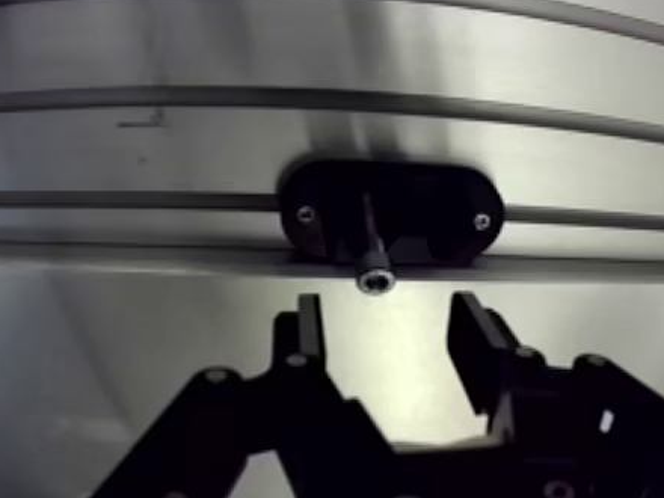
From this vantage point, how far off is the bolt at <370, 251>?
9.0 in, roughly.
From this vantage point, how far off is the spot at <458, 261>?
10.7 in, roughly.
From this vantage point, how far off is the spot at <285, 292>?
10.7 in, roughly.
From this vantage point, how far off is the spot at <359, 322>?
11.2 in, roughly.
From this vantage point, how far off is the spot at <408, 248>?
10.4 in, roughly.
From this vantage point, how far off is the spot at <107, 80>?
8.9 in, roughly.
